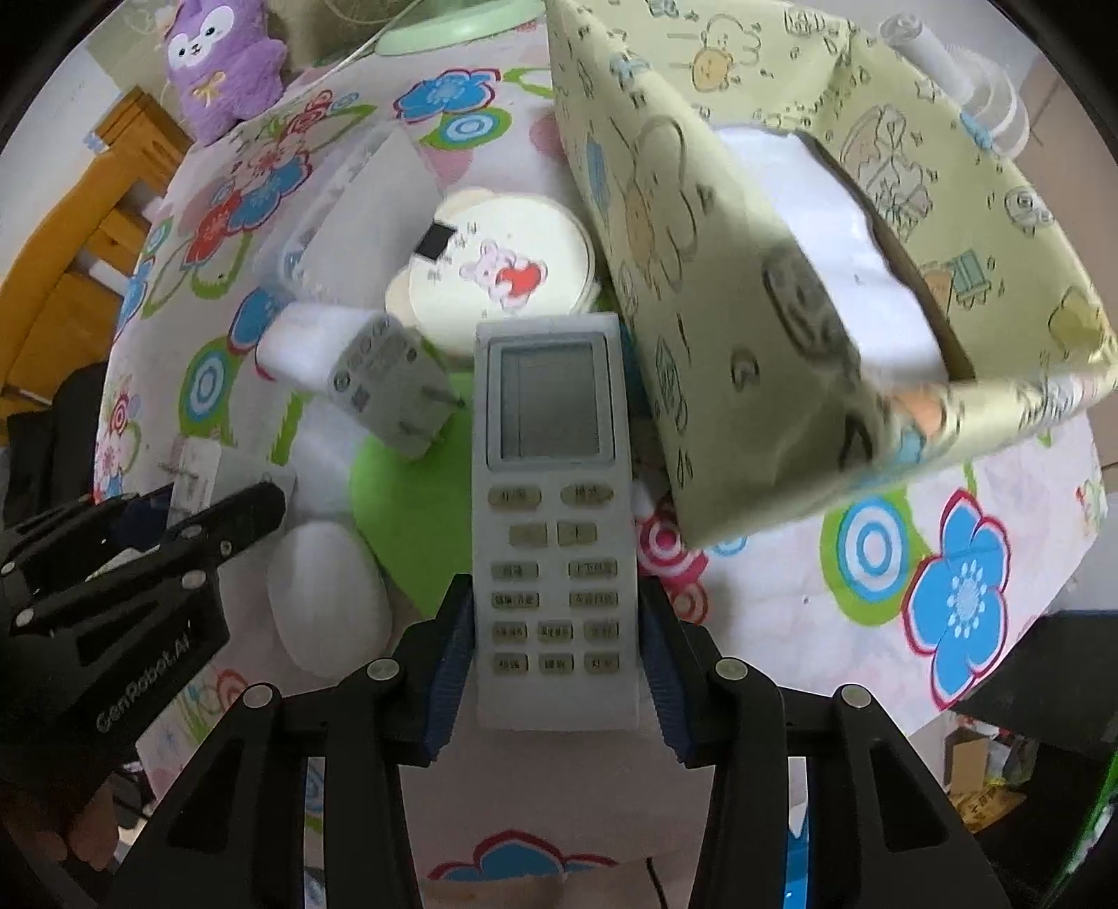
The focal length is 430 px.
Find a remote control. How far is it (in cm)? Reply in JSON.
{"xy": [555, 517], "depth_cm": 11.2}
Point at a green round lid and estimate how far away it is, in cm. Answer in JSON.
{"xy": [413, 504], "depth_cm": 13.8}
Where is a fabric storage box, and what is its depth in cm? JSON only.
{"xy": [803, 294], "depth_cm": 4.3}
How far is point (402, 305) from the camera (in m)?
0.150
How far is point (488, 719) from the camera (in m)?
0.100
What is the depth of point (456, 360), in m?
0.149
